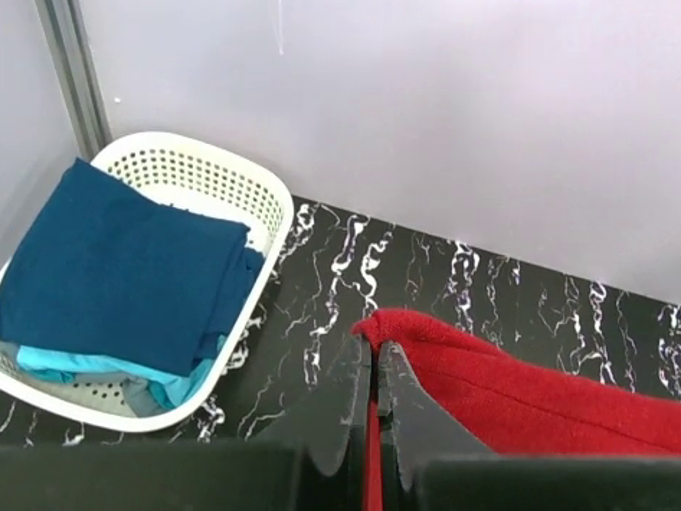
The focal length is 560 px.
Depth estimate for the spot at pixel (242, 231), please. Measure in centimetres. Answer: Roughly 69.9 centimetres.
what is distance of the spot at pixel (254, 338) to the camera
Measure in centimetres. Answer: Roughly 68.6 centimetres.
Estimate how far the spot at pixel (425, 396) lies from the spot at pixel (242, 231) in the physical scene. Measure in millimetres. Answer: Roughly 617 millimetres.
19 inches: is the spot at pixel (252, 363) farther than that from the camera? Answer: Yes.
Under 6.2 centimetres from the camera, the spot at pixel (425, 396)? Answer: No.
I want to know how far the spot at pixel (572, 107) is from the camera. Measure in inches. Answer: Roughly 23.4 inches.
